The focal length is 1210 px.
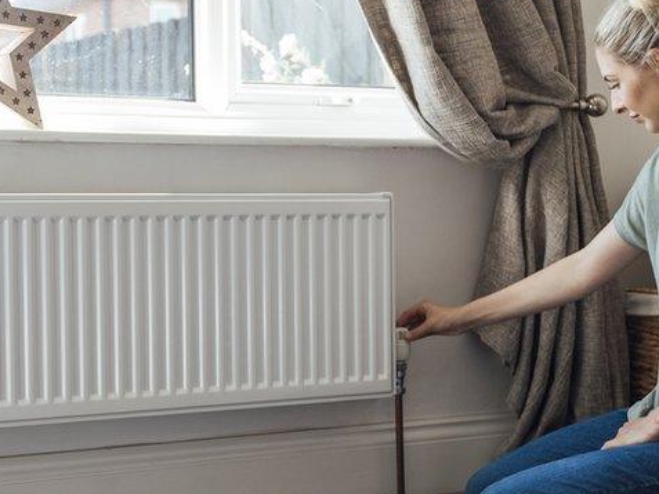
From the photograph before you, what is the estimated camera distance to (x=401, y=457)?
7.13 feet

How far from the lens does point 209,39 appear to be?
7.13ft

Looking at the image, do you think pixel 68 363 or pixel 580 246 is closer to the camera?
pixel 68 363

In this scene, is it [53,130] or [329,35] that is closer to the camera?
[53,130]

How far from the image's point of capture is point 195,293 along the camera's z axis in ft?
6.31

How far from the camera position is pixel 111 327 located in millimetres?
1862

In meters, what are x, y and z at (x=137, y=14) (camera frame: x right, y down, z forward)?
(-0.34, -0.41, 2.14)

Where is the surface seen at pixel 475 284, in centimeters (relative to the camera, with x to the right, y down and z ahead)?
(27, 7, 228)

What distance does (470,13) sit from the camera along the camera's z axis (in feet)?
6.95

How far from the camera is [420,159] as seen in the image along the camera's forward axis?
2230 mm

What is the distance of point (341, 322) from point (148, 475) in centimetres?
41

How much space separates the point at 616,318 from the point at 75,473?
1030mm

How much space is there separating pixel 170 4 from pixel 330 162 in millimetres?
406

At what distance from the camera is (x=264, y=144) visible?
209 cm

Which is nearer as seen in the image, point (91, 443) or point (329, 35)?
point (91, 443)

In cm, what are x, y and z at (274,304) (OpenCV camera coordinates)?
(-9, 9, 198)

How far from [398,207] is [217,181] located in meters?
0.36

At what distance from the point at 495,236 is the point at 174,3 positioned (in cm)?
72

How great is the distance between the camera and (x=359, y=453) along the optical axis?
218 cm

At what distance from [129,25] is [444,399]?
0.90 metres

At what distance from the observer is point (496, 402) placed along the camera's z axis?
7.62 ft
